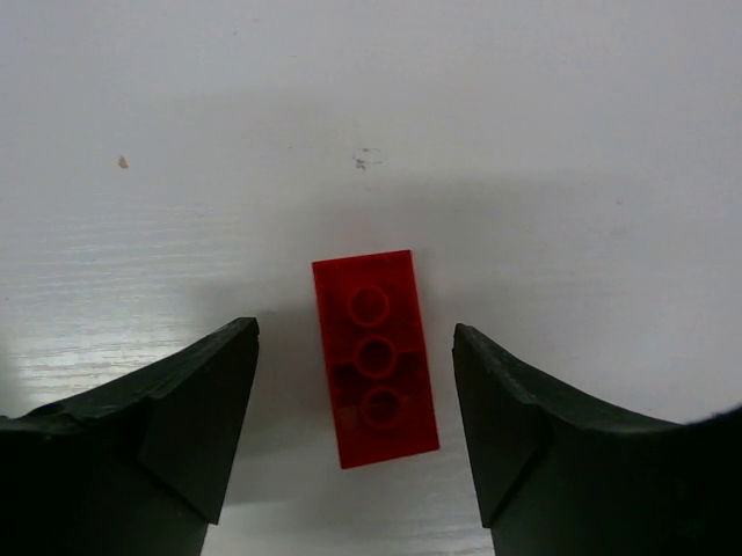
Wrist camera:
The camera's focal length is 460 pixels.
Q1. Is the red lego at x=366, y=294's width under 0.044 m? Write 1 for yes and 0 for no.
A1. 1

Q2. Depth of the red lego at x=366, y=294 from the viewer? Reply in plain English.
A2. Depth: 0.141 m.

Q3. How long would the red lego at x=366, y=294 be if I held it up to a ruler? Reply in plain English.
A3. About 0.062 m, I think.

